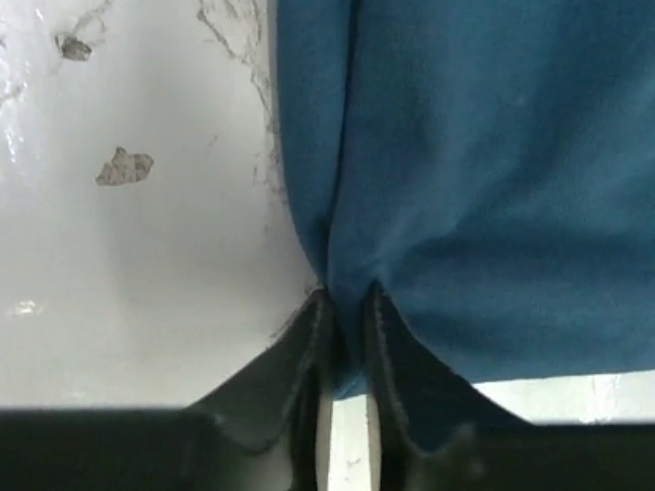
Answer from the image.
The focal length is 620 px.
The z-distance from the camera to the spot at pixel column 44, row 166 is 12.1cm.
Checking the spot at pixel column 572, row 201 against the spot at pixel column 0, row 130, the one with less depth is the spot at pixel column 0, row 130.
Depth-wise, of the spot at pixel column 523, row 357 and the spot at pixel column 209, row 190, the nearer is the spot at pixel column 209, row 190.
Taking depth into account, the spot at pixel column 44, row 166 and the spot at pixel column 357, row 21 are 6.9cm apart.
The distance from the camera to the spot at pixel column 357, row 21 is 12.7cm.
The spot at pixel column 606, row 60 appears at a camera distance of 14.0cm.
A string stretched from the spot at pixel column 572, row 201 to the spot at pixel column 606, row 60 would measure 3.4cm.
Straight-line distance, the spot at pixel column 209, row 190 to the spot at pixel column 0, row 130: 4.0cm.
